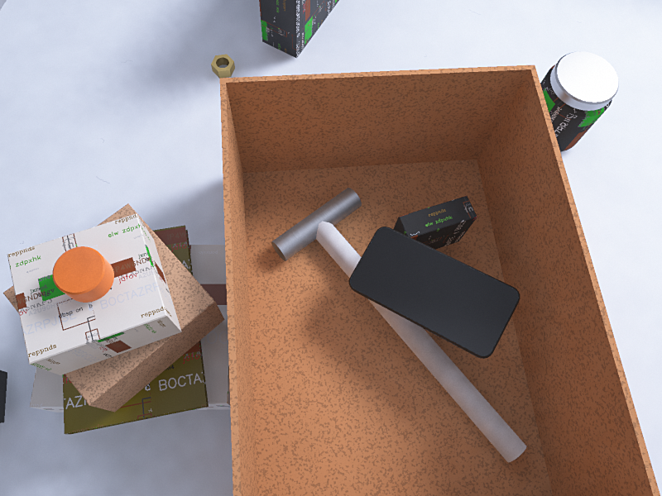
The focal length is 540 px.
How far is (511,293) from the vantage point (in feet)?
1.662

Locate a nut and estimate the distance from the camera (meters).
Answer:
(222, 61), 0.699 meters

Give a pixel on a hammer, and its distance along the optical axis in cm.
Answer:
[405, 329], 56.3 cm

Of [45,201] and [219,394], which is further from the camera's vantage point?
[45,201]

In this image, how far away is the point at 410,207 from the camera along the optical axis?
0.642 m

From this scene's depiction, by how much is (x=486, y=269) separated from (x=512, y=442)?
19.0 cm

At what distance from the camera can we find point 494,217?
0.630m

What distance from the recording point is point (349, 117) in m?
0.561

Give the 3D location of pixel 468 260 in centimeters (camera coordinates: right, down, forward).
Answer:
(15.9, 1.5, 62.1)

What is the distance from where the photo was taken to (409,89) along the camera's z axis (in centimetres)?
52.7

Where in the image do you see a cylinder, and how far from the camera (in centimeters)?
[83,274], 37.2 centimeters

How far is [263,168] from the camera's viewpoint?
2.099ft

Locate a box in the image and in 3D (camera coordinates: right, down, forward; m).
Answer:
(102,321), at (-0.163, 0.052, 0.383)

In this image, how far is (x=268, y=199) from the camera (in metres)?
0.635

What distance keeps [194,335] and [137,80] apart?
15.03 inches

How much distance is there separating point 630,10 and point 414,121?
0.453 meters

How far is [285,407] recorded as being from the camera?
0.550 metres

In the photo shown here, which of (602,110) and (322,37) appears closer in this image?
(602,110)

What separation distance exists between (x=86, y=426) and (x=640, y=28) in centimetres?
86.1

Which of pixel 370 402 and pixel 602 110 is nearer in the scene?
pixel 370 402

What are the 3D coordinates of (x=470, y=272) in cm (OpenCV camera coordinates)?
(13.5, 2.4, 52.0)
